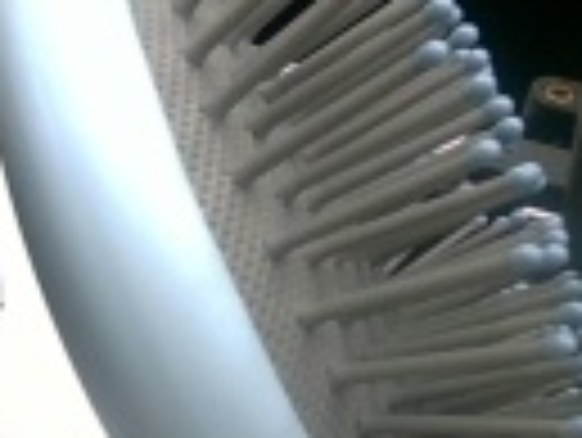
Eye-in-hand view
(1) Pixel column 65, row 124 is how far from the camera (inches)? Roughly is fine. Just the number.
Solution: 3
(2) Pixel column 182, row 309 is how far from the camera (inches)? Roughly is fine. Just the number.
Solution: 3
(3) Pixel column 381, row 101 is how far from the camera (inches)? Roughly is fine. Just the number.
Solution: 3
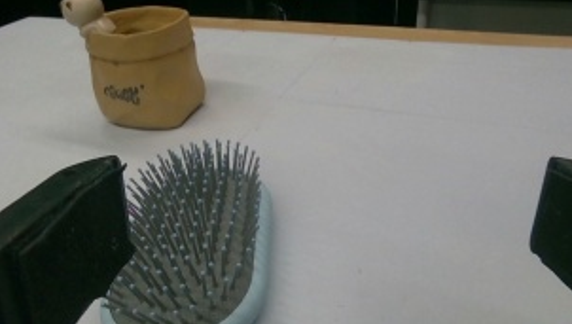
(4) Pixel column 347, row 0 is how far from the camera (inches)? Roughly is fine. Just the number.
Solution: 65
(5) Pixel column 425, row 201 is how far from the camera (inches)? Roughly is fine. Just the number.
Solution: 9
(6) Pixel column 95, row 42 is how far from the camera (inches)? Roughly is fine. Just the number.
Solution: 11
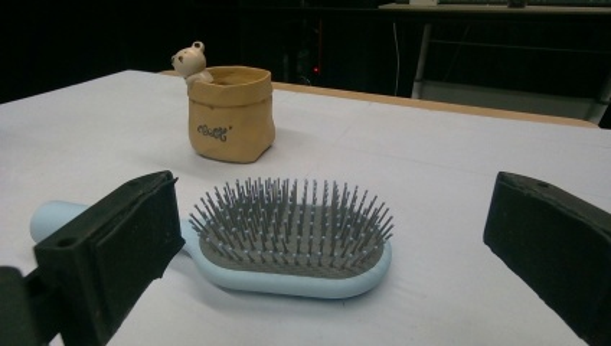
(7) Pixel column 447, row 307 is how far from the camera (inches)? Roughly is fine. Just the number.
Solution: 6
(8) Pixel column 355, row 131 is how far from the camera (inches)? Roughly is fine. Just the number.
Solution: 14
(9) Pixel column 36, row 97 is how far from the camera (inches)? Roughly is fine. Just the number.
Solution: 20
